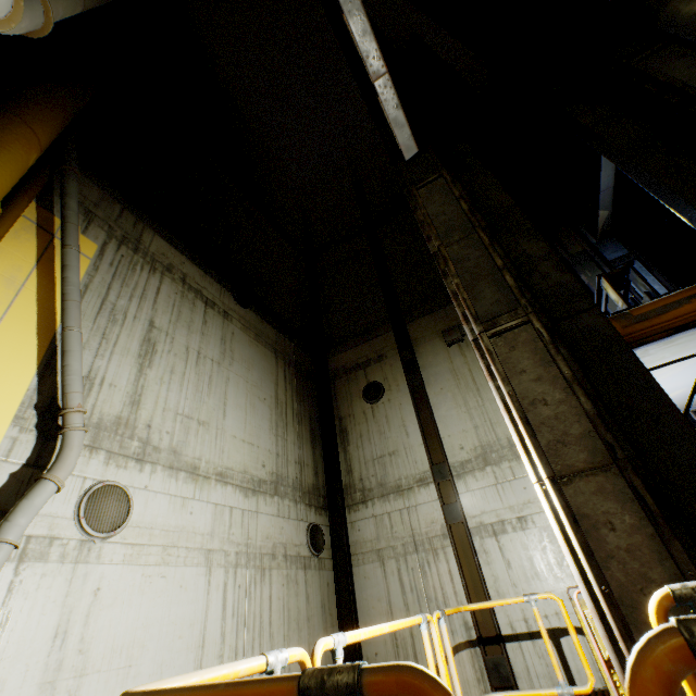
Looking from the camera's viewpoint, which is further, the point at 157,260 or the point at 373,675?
the point at 157,260

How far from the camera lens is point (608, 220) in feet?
24.3

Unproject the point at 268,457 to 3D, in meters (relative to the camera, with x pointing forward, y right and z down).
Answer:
(9.08, -2.09, 2.85)

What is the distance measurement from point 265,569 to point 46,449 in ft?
16.2

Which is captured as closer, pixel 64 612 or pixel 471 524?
pixel 64 612

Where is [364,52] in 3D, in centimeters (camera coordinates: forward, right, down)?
(466, 23, -396)

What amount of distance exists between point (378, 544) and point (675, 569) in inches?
331

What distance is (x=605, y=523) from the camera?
8.20 ft

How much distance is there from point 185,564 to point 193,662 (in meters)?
1.38

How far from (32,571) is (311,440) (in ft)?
24.6

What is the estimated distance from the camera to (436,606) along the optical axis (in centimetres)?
823

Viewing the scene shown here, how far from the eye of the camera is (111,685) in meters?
4.54

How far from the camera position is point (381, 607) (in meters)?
8.79

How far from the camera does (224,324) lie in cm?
970

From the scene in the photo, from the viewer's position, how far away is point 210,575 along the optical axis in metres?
6.35

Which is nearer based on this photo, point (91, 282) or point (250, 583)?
point (91, 282)

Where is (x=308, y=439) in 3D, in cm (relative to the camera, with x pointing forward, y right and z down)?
(1115, -127, 294)

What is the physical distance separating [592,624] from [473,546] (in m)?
6.06

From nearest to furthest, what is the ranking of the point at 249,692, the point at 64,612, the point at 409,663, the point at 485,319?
the point at 409,663
the point at 249,692
the point at 485,319
the point at 64,612

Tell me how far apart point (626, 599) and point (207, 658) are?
6.41 m

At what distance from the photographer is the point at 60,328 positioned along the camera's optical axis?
5754mm

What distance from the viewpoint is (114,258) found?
7.29m

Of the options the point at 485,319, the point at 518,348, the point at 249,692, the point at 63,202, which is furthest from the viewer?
the point at 63,202
